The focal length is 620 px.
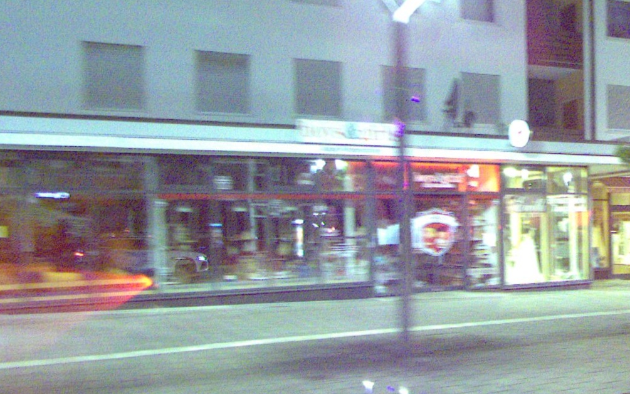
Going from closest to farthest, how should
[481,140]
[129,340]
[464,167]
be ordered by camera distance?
[129,340] → [481,140] → [464,167]

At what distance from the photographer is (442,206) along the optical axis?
17153 mm

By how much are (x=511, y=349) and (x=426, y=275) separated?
9.10m

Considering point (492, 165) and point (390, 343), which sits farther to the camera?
point (492, 165)

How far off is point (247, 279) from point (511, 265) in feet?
25.2

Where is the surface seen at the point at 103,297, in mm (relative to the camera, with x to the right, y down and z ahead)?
(-3899, 1818, 12059)

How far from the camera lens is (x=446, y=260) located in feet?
54.3

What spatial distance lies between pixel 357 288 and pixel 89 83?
7.90m

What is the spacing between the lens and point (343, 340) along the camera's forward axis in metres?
8.34

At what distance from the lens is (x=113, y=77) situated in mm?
15758

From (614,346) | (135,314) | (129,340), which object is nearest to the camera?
(614,346)

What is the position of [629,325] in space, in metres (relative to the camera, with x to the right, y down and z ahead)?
(5.11, 1.99, 9.37)

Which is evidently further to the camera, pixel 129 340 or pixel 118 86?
pixel 118 86

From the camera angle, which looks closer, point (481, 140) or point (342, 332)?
point (342, 332)

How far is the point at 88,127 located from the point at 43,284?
2959mm

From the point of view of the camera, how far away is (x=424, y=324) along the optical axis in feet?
31.4

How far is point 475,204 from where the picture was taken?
15.5 m

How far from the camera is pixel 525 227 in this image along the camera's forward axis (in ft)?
54.0

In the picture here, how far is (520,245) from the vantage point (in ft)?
53.9

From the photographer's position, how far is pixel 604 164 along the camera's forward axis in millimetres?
16962

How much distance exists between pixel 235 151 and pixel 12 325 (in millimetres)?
5088

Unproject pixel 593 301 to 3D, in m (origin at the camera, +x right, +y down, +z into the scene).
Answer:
(5.84, 2.09, 12.22)

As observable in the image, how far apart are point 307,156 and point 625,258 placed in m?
13.7
